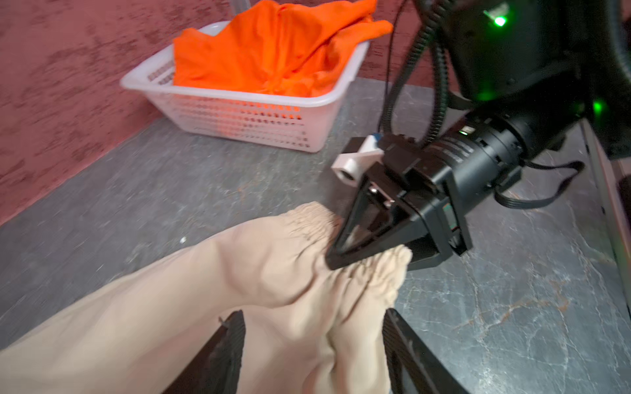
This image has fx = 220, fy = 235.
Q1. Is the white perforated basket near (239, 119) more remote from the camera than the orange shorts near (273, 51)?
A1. No.

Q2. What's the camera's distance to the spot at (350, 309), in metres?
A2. 0.155 metres.

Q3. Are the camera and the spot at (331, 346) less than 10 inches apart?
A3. Yes.

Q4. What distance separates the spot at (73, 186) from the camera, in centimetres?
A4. 36.3 centimetres.

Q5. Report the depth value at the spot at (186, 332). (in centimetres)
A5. 20.4 centimetres.

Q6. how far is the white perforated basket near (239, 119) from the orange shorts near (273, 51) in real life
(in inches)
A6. 7.4 inches.

